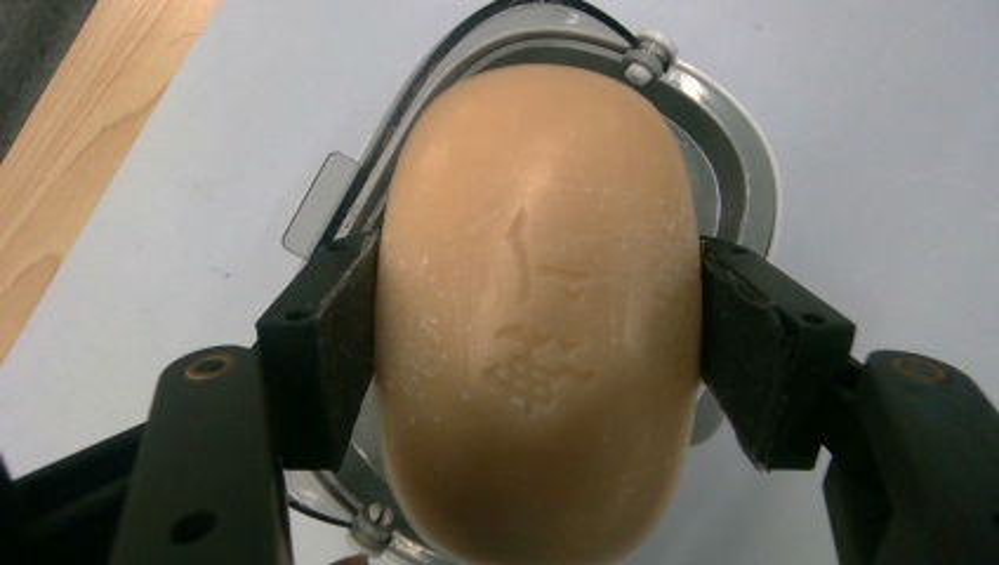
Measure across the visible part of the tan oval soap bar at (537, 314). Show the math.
Actual size ≈ 5.9 cm
Opposite edges: (378, 314), (698, 314)
Size in pixels = 698 − 378 = 320 px
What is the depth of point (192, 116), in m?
0.179
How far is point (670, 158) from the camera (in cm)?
9.7
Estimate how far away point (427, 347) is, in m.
0.085
